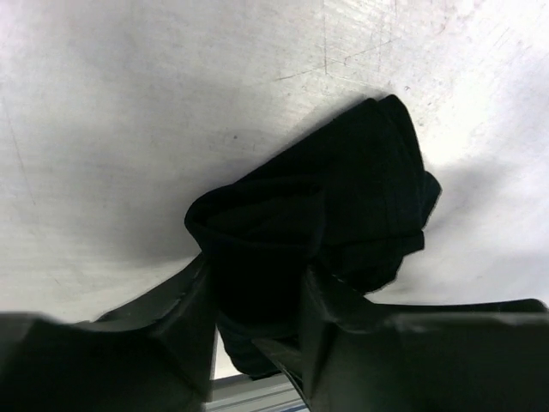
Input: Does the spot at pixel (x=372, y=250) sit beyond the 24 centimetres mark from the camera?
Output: no
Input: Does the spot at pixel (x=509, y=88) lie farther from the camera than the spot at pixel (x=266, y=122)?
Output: yes
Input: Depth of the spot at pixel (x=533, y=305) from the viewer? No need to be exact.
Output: approx. 15 centimetres
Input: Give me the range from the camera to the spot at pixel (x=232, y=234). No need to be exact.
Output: approx. 13 centimetres
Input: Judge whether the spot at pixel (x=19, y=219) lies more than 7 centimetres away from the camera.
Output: yes
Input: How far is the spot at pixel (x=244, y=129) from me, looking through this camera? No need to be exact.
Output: approx. 12 centimetres
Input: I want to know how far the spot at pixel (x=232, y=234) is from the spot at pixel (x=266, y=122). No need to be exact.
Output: approx. 4 centimetres
